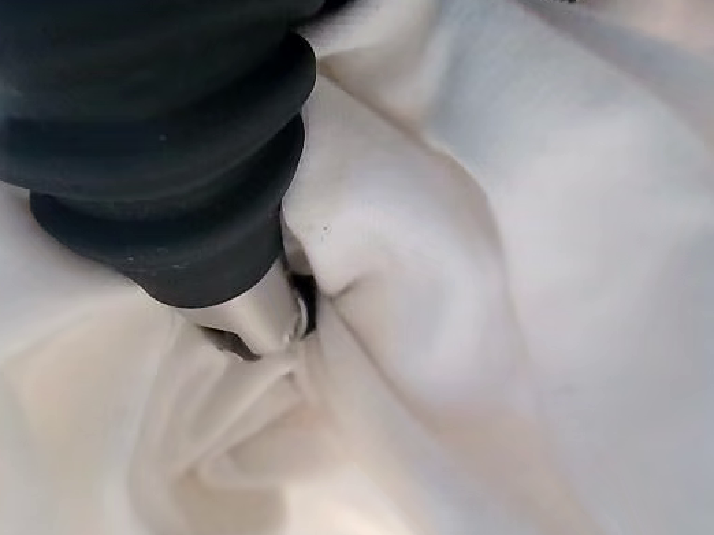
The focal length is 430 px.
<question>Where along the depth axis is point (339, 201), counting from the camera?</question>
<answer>2.7 in</answer>
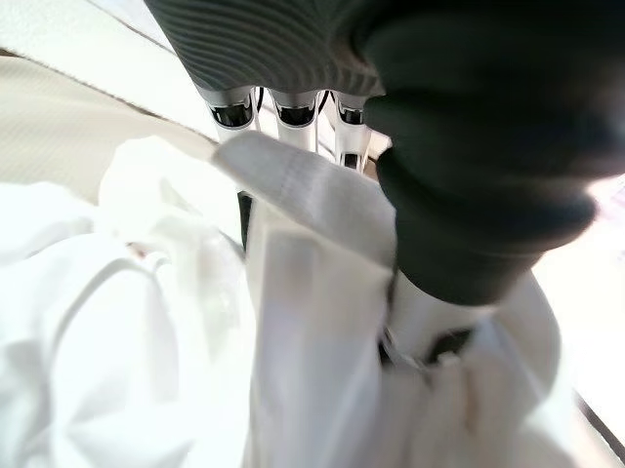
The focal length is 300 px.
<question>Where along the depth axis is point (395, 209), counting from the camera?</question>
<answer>2.8 in</answer>
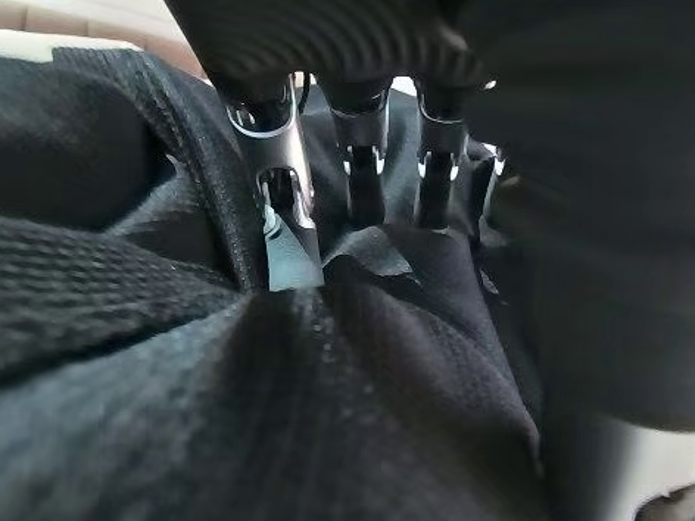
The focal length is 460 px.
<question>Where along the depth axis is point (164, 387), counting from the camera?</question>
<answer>2.5 in</answer>
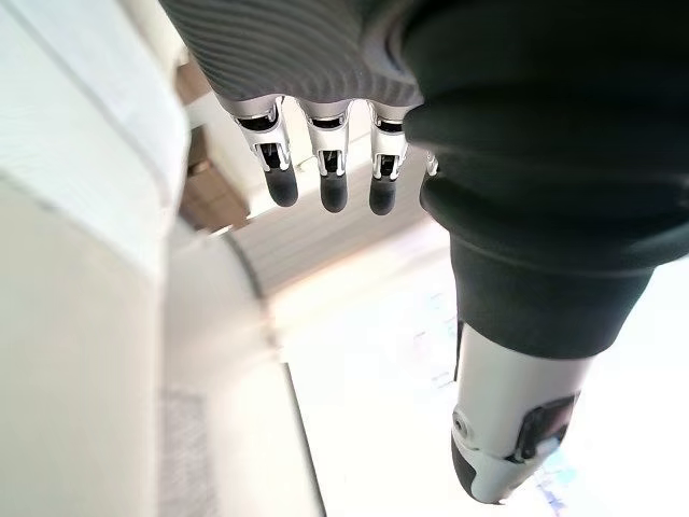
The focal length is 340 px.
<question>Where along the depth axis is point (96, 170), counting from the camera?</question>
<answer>21.7 in</answer>
